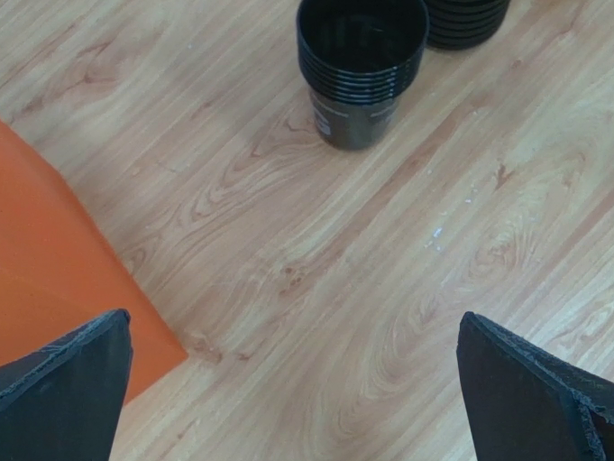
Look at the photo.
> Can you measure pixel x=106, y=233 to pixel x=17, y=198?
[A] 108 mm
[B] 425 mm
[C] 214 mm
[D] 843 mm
[C]
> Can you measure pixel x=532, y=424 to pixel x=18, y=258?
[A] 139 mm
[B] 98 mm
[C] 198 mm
[C]
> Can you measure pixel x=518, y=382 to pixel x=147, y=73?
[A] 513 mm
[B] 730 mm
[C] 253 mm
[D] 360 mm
[A]
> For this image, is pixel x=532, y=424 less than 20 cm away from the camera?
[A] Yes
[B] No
[A]
